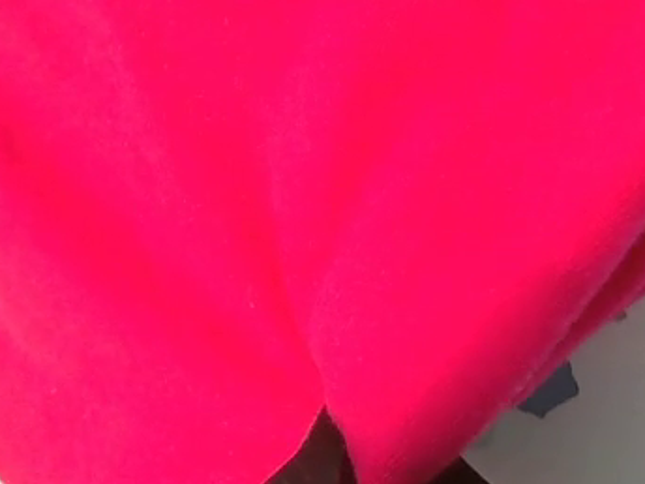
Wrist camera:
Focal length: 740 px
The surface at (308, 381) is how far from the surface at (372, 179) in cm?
roughly 4.7 centimetres
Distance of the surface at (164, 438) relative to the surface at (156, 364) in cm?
roughly 1.8 centimetres
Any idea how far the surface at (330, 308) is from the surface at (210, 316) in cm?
roughly 4.6 centimetres
